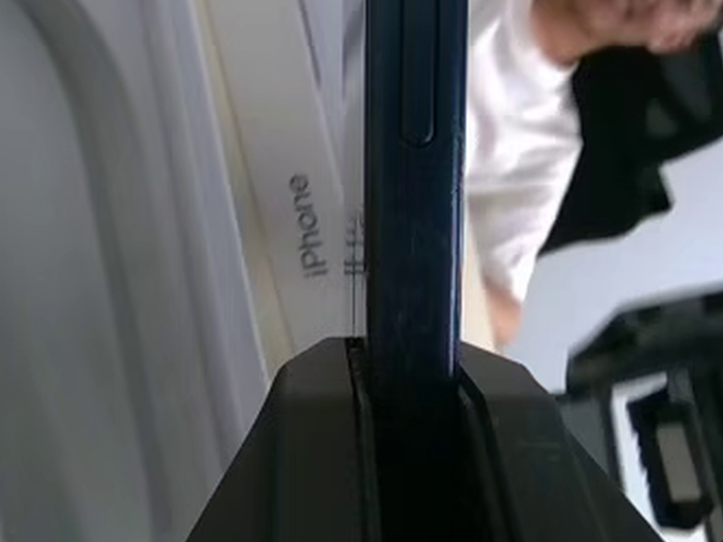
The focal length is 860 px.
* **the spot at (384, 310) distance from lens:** 7.7 cm
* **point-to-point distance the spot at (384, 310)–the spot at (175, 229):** 10.2 cm
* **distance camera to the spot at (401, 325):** 7.7 cm
